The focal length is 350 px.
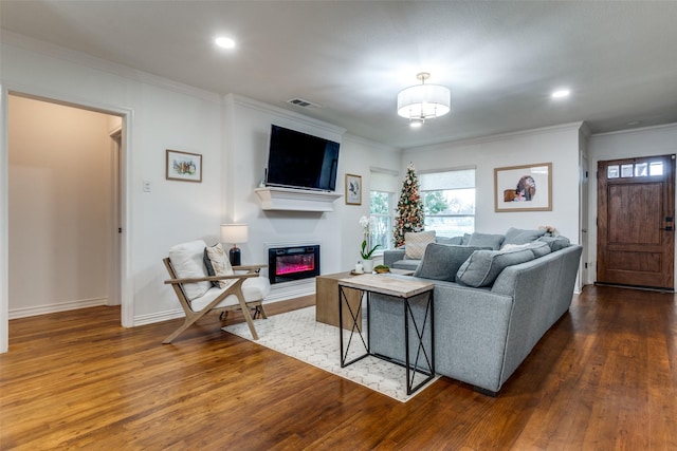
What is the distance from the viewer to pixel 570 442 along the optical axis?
1.75 metres

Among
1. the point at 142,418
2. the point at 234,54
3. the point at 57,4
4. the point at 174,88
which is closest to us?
the point at 142,418

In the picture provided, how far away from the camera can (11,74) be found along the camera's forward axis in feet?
9.55

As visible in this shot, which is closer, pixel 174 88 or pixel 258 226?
pixel 174 88

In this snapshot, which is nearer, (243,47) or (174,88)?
(243,47)

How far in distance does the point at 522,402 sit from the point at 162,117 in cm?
411

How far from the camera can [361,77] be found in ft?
11.8

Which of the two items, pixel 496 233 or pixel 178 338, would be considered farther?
pixel 496 233

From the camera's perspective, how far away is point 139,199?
364 cm

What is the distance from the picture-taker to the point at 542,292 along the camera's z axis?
2.68 metres

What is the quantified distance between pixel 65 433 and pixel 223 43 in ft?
9.40

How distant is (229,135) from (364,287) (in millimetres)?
2908

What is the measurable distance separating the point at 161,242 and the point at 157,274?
34cm

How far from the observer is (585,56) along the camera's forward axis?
10.3 feet

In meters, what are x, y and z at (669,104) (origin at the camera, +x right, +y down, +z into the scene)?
(4.15, -1.53, 4.43)

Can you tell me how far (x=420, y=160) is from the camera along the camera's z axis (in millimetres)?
7102

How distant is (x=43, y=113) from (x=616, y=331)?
664 cm

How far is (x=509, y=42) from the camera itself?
9.37ft

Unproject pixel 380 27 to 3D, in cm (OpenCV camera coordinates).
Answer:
(31, -149, 266)

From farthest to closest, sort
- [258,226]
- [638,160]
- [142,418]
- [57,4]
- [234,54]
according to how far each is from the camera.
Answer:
[638,160] > [258,226] > [234,54] > [57,4] > [142,418]

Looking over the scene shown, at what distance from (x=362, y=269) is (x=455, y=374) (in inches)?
66.5

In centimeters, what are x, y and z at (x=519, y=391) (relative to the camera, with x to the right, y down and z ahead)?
(116, 107, 226)

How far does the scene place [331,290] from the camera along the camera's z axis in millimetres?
3654
